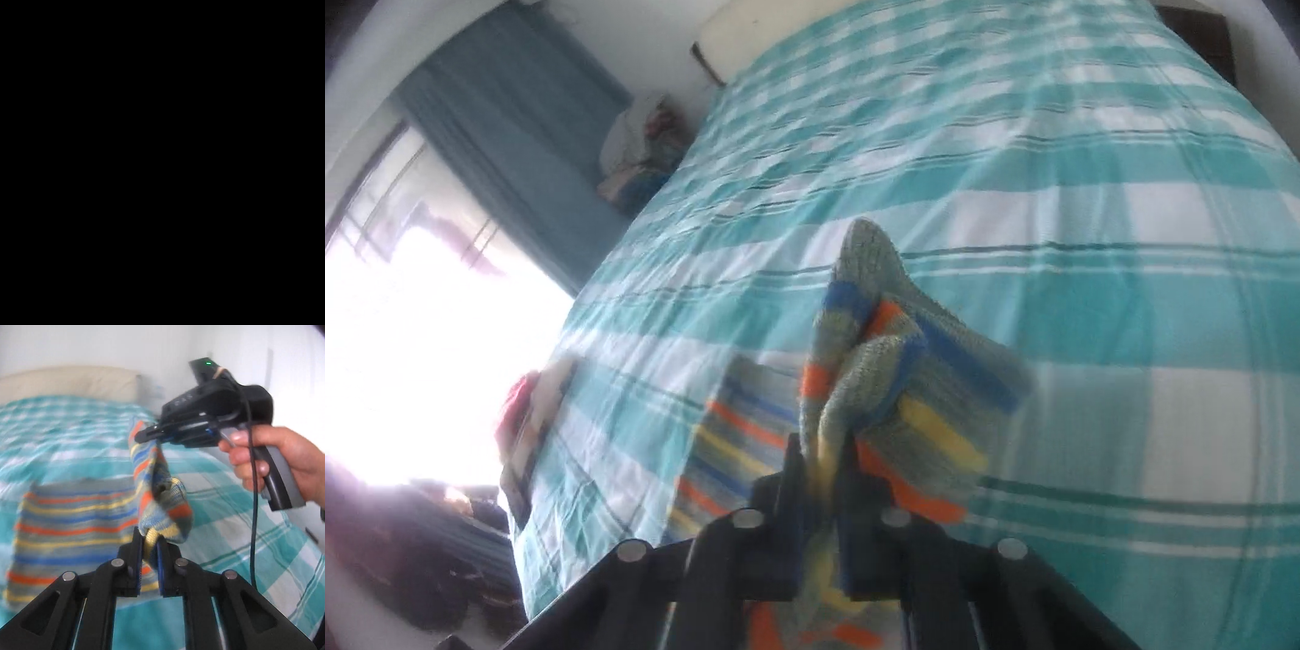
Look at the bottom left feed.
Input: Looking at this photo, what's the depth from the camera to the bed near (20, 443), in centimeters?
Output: 45.3 cm.
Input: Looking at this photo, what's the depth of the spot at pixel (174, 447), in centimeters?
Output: 62.0 cm.
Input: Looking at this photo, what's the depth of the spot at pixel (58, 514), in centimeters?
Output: 22.3 cm.
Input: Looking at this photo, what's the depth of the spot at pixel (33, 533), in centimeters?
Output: 17.5 cm.
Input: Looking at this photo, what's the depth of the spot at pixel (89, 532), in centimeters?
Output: 21.7 cm.
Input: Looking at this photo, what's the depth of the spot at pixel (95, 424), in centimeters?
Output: 85.0 cm.
